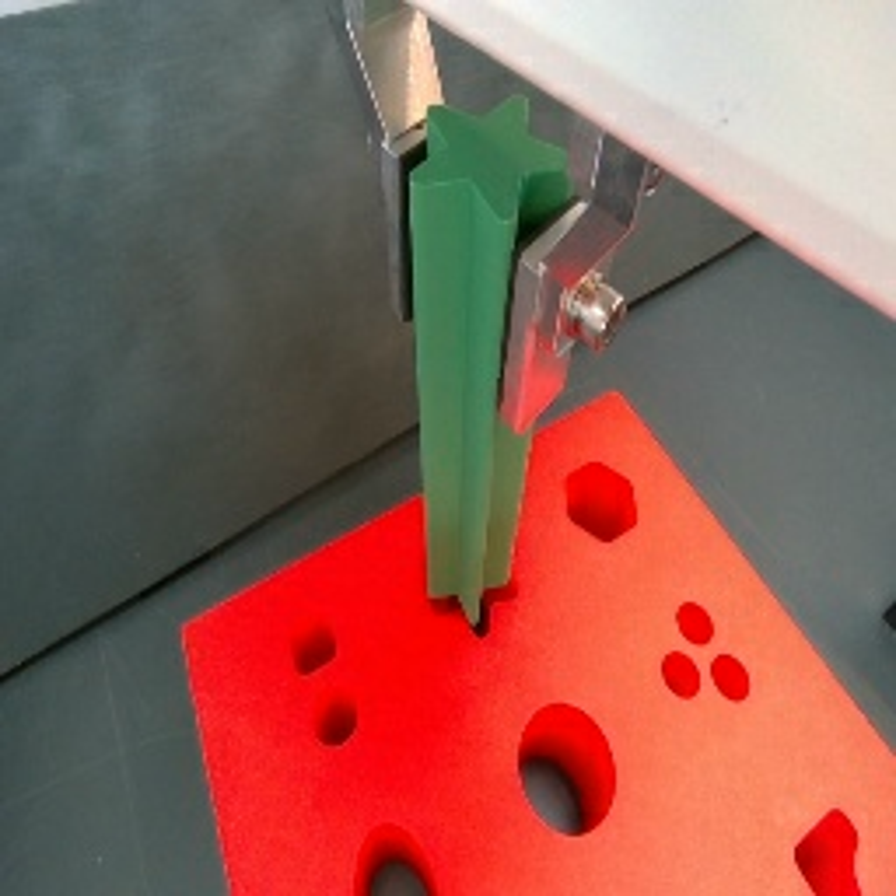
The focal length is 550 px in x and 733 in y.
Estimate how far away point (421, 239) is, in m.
0.125
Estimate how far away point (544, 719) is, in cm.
21.9
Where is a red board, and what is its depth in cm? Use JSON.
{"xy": [351, 722], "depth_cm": 22.2}
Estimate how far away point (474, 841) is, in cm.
18.9
